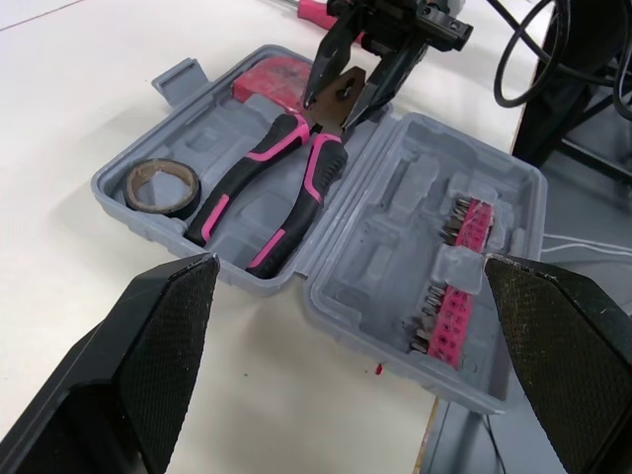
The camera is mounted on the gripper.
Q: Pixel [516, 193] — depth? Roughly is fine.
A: The depth is 11 inches.
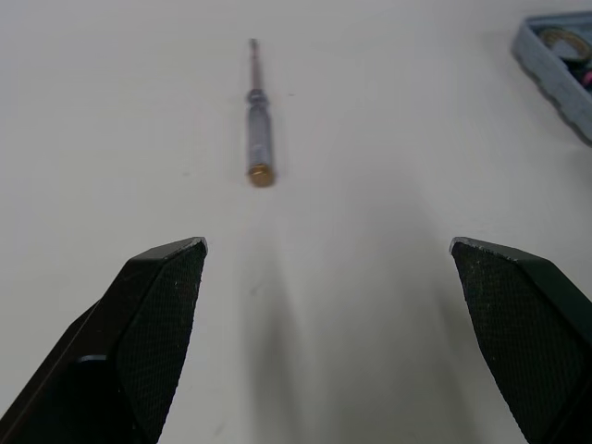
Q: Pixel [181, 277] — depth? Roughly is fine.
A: The depth is 3 inches.
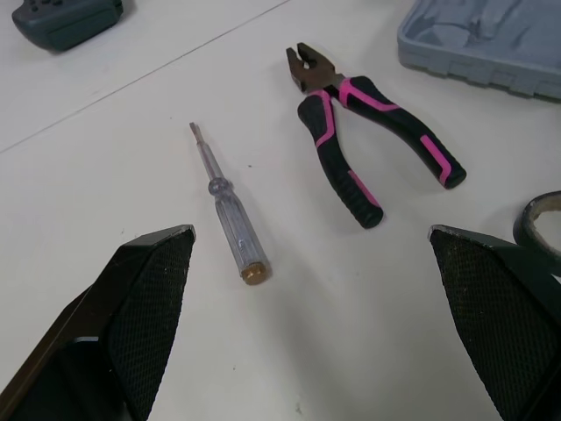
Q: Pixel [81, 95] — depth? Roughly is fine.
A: The depth is 12 inches.
